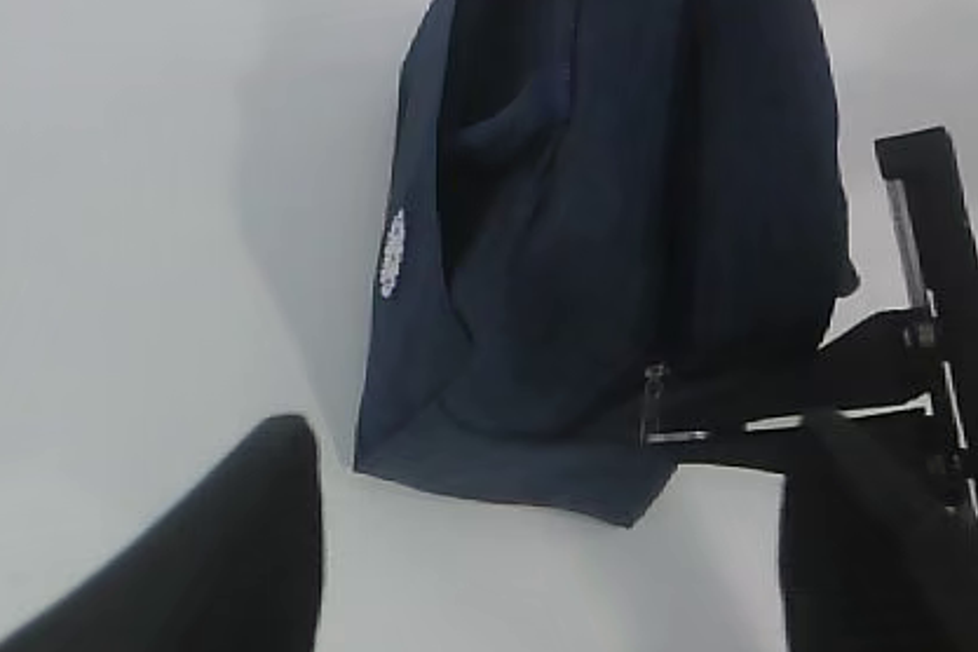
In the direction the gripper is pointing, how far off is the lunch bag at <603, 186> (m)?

0.177m

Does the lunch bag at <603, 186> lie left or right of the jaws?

Right

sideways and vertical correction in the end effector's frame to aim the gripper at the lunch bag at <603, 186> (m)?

Right 0.015m, down 0.032m

